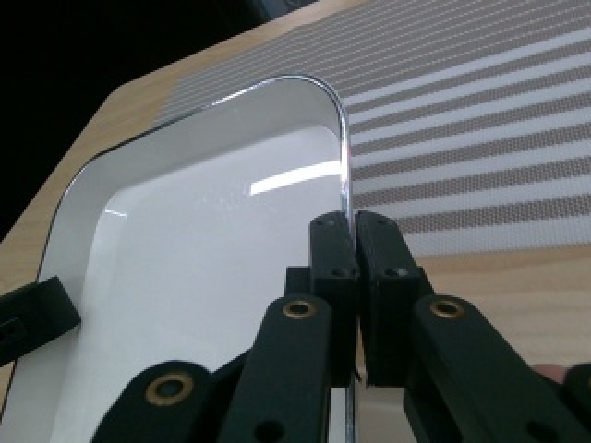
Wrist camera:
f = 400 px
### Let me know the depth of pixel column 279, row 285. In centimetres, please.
15.2 centimetres.

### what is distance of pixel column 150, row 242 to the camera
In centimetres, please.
20.0 centimetres.

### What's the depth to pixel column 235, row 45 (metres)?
0.503 metres.

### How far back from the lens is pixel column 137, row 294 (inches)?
7.5 inches.

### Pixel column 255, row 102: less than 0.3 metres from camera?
Yes.

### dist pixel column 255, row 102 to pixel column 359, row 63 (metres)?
0.193 metres.

